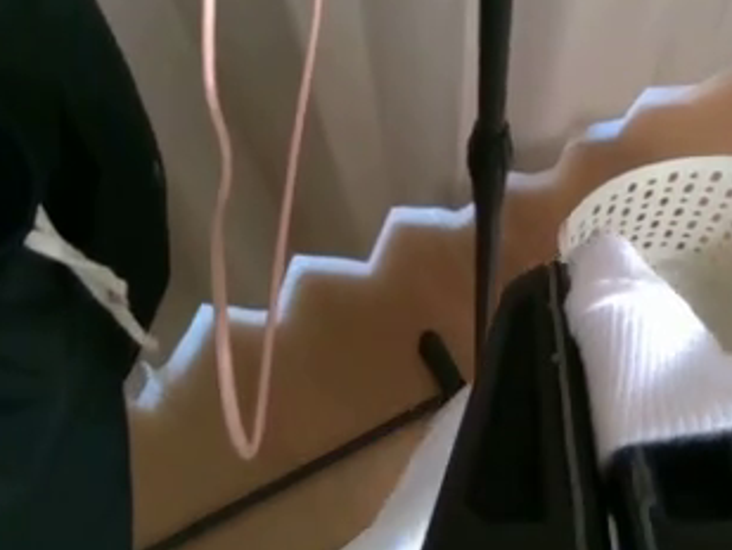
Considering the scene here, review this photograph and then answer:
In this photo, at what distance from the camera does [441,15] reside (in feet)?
3.463

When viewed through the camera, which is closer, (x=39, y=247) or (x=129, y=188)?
(x=39, y=247)

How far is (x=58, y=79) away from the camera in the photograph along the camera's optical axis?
0.524 meters

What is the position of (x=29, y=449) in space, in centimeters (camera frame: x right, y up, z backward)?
(-17.8, -9.5, -45.2)

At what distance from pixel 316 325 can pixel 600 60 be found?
2.253 ft

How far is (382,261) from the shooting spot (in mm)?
1483

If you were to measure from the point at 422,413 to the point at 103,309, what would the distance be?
0.834 metres

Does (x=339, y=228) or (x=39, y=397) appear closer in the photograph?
(x=39, y=397)

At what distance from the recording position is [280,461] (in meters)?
1.317

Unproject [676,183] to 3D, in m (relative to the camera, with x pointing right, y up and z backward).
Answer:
(0.489, 0.148, -1.166)

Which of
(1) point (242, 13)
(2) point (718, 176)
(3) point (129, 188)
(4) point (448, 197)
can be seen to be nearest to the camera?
(3) point (129, 188)

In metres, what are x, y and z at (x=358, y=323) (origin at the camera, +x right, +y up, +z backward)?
(-0.008, -0.087, -1.426)

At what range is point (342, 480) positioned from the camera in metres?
1.288

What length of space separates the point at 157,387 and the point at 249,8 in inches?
29.14

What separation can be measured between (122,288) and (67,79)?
0.438ft

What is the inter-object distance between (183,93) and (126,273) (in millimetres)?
478

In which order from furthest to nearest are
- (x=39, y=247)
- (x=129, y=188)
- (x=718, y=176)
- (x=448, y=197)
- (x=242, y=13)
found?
1. (x=448, y=197)
2. (x=718, y=176)
3. (x=242, y=13)
4. (x=129, y=188)
5. (x=39, y=247)

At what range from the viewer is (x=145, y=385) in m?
1.409

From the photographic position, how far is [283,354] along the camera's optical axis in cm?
140.7

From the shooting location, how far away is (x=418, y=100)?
1214mm

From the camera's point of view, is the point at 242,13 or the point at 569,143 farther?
the point at 569,143

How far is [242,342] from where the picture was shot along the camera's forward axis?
141.6 cm

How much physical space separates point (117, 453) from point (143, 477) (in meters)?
0.838
